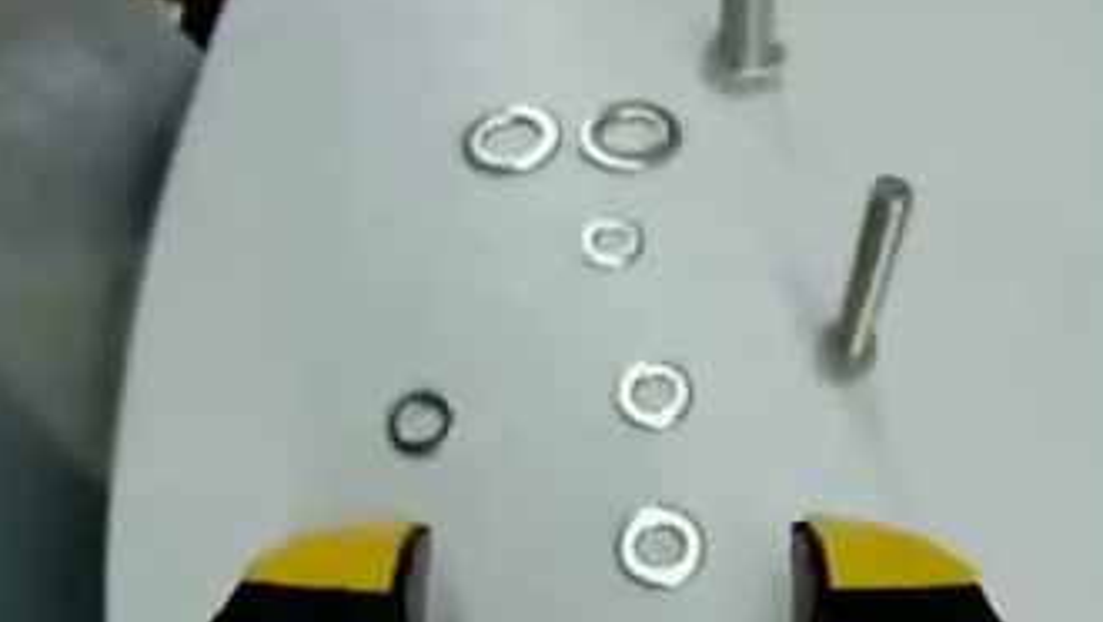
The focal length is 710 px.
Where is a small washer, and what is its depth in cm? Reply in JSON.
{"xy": [633, 115], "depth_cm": 25.4}
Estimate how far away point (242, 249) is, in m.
0.229
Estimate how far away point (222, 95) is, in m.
0.307
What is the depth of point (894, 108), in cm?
24.2
